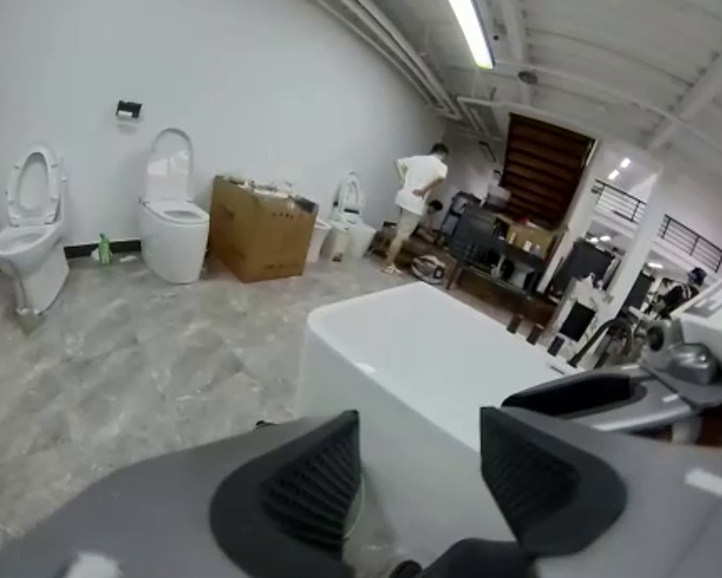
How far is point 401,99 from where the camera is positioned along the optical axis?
291.8 cm

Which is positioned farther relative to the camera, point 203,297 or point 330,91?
point 330,91

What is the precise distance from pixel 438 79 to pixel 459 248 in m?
2.258

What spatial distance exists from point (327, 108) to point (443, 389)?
2732 mm

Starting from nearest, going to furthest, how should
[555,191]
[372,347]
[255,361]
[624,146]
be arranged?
[372,347], [255,361], [624,146], [555,191]

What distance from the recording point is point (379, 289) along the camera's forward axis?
2.452m

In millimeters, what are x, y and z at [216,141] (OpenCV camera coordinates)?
(-1189, -1156, 1796)

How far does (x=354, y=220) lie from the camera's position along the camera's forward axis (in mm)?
3138

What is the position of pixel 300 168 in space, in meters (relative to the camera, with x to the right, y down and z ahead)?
(-0.649, -1.232, 2.496)

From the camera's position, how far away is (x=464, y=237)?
3.118 meters

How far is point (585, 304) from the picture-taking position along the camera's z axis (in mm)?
1970

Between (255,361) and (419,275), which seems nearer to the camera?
(255,361)

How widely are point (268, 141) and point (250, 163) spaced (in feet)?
0.847

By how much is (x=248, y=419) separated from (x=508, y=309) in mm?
3048

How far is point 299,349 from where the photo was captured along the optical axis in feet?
4.459

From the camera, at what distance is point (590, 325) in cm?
195.1

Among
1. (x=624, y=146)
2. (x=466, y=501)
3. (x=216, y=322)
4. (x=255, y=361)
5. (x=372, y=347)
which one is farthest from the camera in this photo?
(x=624, y=146)

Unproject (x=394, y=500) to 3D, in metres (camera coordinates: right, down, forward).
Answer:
(0.060, 0.520, 0.512)

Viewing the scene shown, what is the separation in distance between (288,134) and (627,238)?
9356mm

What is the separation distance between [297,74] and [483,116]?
9.608 ft

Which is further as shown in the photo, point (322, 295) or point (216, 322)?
point (322, 295)

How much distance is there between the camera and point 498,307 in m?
2.936

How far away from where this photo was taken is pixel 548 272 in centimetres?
269.6
